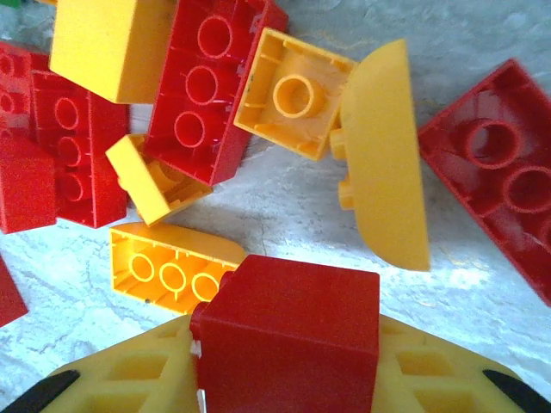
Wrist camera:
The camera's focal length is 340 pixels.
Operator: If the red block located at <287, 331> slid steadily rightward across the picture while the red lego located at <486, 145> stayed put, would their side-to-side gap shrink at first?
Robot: yes
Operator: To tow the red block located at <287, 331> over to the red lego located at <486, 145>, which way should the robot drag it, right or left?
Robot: right
